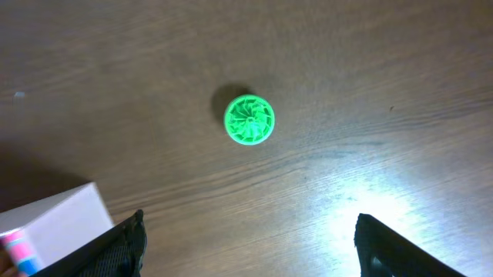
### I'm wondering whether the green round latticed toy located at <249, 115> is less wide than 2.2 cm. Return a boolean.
False

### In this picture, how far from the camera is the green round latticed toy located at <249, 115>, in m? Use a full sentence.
The depth of the green round latticed toy located at <249, 115> is 0.255 m.

